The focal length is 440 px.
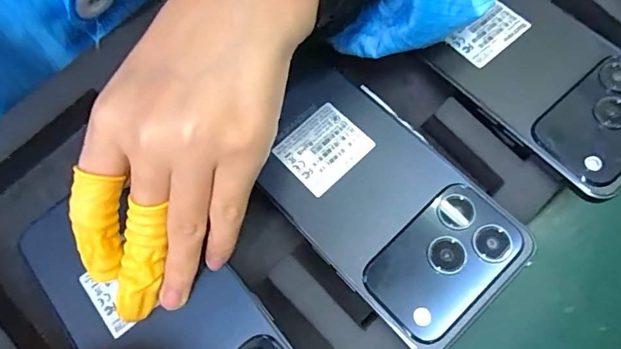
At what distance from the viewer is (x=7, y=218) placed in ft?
0.76

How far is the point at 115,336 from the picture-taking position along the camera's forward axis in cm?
20.0

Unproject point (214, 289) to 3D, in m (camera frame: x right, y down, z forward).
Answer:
(-0.044, 0.053, 0.203)

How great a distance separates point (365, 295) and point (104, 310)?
4.73 inches

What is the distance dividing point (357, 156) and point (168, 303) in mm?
112

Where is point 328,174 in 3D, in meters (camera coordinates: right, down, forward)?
(0.009, 0.000, 0.219)

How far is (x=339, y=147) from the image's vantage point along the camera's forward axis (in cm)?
22.3

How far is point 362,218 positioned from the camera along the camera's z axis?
0.21 meters

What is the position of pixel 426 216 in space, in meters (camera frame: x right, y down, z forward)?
(0.053, 0.019, 0.203)

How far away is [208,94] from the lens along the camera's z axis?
16.1 cm

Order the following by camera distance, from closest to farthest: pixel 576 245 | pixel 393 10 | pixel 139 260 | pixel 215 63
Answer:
pixel 215 63, pixel 139 260, pixel 393 10, pixel 576 245

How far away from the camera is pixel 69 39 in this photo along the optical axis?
0.22 m

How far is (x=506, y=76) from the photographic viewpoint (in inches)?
9.07

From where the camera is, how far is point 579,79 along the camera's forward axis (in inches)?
8.82

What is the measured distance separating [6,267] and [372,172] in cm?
19.2

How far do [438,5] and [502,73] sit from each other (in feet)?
0.20

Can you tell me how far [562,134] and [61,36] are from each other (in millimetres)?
248

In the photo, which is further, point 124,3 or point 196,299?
point 124,3

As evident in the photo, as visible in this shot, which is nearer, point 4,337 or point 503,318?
point 4,337

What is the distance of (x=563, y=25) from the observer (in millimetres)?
235

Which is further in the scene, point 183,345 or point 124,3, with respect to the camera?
point 124,3

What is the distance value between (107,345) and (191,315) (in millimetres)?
39

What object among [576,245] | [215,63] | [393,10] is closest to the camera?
[215,63]
